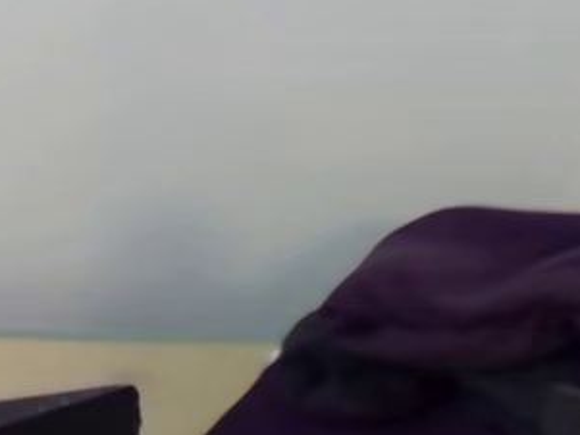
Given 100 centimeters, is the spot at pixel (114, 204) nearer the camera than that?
yes
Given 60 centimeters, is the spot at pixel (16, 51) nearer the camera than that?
yes
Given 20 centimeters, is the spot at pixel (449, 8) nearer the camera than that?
no
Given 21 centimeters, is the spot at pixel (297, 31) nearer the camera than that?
no
